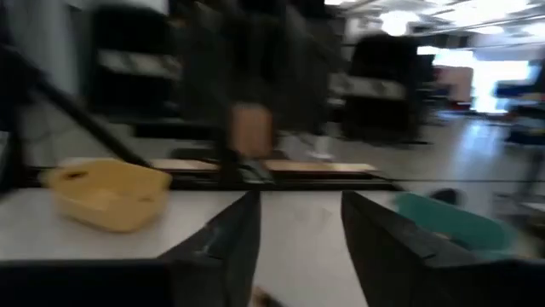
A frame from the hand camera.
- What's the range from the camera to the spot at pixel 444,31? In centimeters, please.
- Close to 491.4 cm.
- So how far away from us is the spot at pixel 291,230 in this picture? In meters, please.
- The spot at pixel 291,230 sits about 0.436 m away.
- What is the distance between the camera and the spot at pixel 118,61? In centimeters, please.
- The camera is 15.4 cm from the spot at pixel 118,61.
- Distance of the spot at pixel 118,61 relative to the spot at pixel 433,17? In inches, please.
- It comes to 240.2 in.
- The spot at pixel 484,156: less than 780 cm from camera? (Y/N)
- Y
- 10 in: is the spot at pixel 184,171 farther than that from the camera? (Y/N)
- Y
